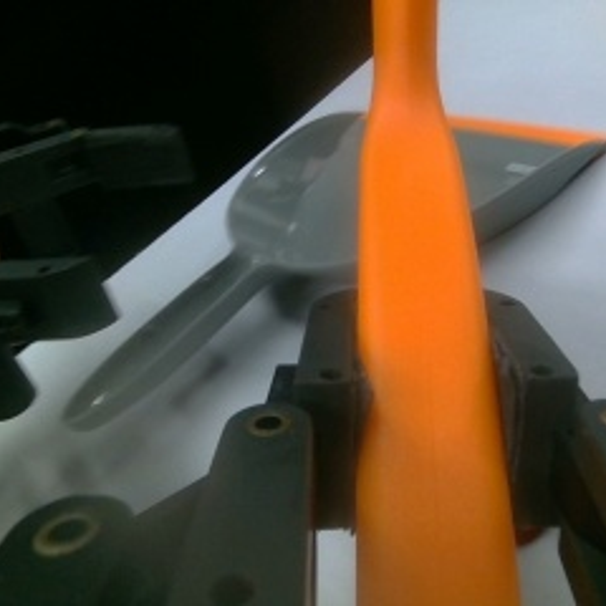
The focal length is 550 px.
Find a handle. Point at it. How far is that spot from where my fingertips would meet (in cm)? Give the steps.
Where the fingertips would meet: pixel (406, 333), depth ~ 11.2 cm
Handle: pixel (188, 321), depth ~ 23.4 cm
Forward = object depth - fingertip depth = 23.4 - 11.2 = 12.2 cm
Right of the fingertips ~ -8.3 cm
Down from the fingertips ~ 0.2 cm
Total distance = sqrt(forward**2 + right**2 + down**2) = sqrt(12.2**2 + (-8.3)**2 + 0.2**2) = 14.8 cm
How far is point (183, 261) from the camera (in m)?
0.353
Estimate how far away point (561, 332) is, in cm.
19.6
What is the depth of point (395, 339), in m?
0.082
